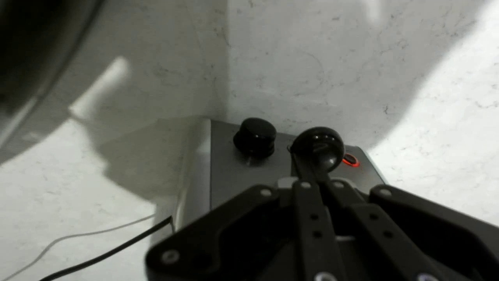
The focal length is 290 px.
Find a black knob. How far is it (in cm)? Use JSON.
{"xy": [255, 136], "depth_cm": 18.6}
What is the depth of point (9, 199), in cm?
28.9
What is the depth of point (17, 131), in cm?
23.3
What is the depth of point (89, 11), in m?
0.175
